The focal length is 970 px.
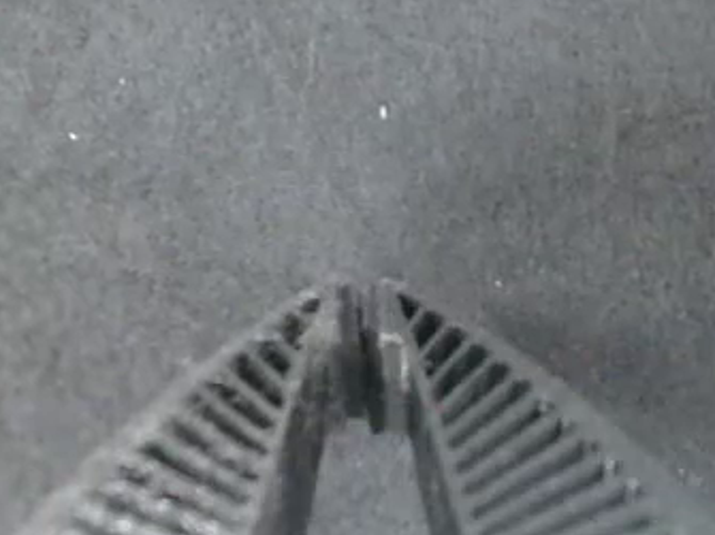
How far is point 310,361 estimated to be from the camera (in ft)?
0.376

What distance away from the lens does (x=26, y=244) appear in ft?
0.515

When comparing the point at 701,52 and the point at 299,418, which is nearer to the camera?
the point at 299,418

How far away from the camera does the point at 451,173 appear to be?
148mm

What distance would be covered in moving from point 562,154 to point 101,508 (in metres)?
0.085

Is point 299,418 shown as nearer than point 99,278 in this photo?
Yes

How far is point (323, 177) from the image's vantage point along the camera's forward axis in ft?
0.493

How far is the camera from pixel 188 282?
15.3 centimetres

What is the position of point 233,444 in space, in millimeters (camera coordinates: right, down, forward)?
(-12, 18, 101)

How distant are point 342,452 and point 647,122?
6.8 centimetres

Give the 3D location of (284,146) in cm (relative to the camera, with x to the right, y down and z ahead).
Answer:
(-1.1, -1.9, 15.1)

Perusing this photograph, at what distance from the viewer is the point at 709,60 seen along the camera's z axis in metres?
0.143

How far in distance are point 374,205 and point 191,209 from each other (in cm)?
2.9

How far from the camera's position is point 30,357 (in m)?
0.157

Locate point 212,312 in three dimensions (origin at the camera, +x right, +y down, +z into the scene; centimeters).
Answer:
(-2.2, 0.7, 15.3)

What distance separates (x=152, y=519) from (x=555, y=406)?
4.1cm

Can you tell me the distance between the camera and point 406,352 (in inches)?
4.58

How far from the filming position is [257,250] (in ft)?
0.499

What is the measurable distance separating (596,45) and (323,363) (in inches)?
2.64

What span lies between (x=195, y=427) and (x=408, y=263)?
56mm
